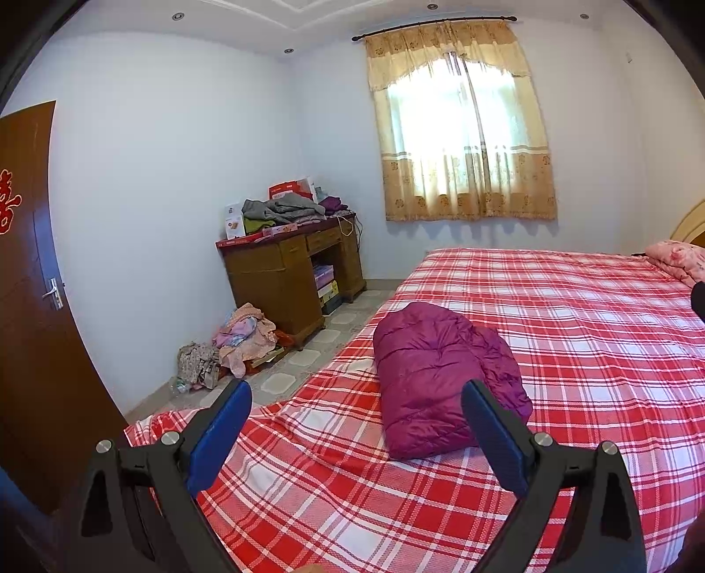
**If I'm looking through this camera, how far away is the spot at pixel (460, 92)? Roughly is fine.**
I'd estimate 159 cm.

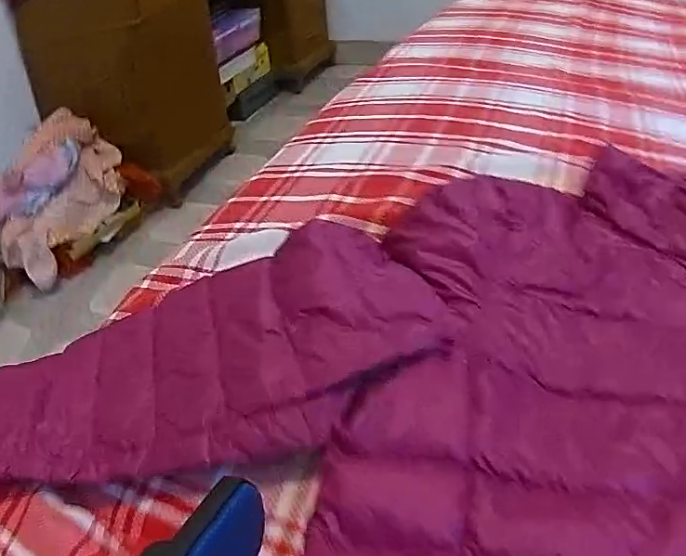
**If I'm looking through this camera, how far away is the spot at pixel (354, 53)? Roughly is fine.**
I'd estimate 240 cm.

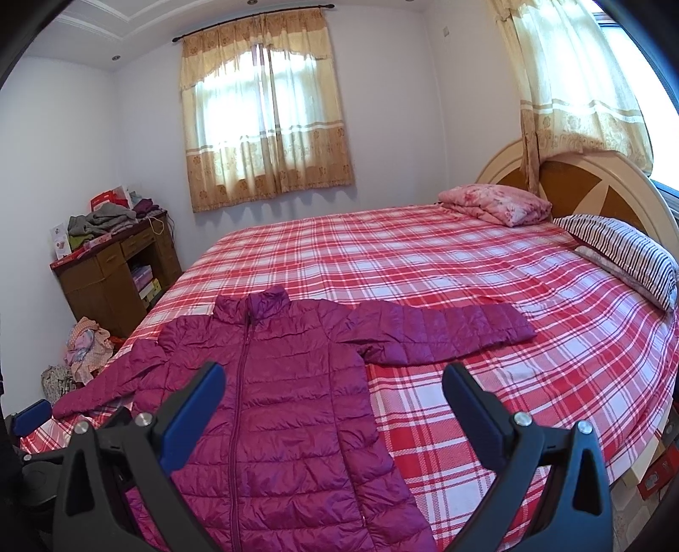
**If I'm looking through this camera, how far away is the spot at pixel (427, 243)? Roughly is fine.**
I'd estimate 91 cm.

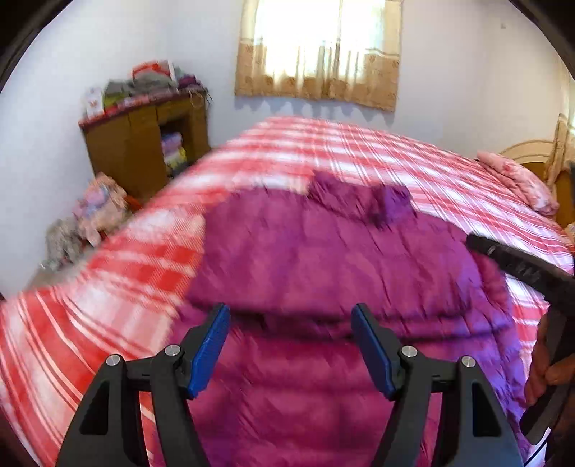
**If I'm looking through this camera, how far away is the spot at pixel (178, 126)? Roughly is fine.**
I'd estimate 165 cm.

